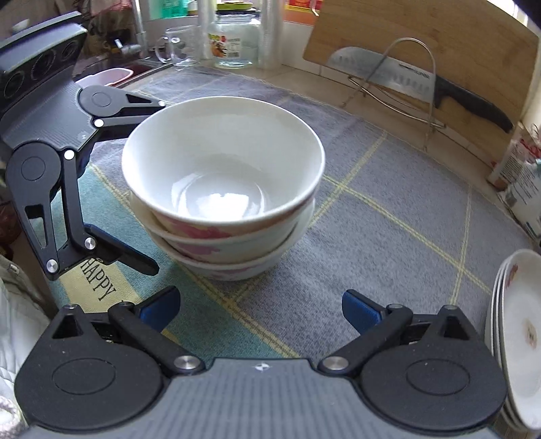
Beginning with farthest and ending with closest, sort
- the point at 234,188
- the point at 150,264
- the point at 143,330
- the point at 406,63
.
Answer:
the point at 406,63 → the point at 234,188 → the point at 150,264 → the point at 143,330

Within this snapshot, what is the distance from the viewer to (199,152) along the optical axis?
0.543ft

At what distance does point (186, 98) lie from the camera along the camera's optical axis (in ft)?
1.14

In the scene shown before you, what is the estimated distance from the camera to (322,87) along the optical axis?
0.40 metres

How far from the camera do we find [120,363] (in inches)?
1.92

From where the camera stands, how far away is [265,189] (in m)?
0.17

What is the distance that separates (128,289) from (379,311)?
0.553 feet

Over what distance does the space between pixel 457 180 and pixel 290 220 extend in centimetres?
30.6

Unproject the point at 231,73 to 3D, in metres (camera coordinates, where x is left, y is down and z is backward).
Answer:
(0.058, -0.305, -0.414)

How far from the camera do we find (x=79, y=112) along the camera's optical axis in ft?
0.45

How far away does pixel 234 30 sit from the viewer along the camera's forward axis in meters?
0.38

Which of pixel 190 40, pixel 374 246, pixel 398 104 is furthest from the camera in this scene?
pixel 190 40

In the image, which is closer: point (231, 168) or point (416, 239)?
point (231, 168)

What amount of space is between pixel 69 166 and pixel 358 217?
0.763 feet

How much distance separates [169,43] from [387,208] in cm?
53.3

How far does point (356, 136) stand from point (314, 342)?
261 mm

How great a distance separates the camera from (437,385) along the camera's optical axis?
37 mm

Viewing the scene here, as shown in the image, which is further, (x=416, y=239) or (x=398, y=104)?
(x=398, y=104)

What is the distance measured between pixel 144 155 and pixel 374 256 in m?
0.18

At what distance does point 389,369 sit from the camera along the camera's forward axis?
0.153 feet

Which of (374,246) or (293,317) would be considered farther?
(374,246)

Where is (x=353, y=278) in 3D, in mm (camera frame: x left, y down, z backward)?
(-70, 36, -180)

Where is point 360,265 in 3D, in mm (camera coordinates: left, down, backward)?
(-78, 27, -188)
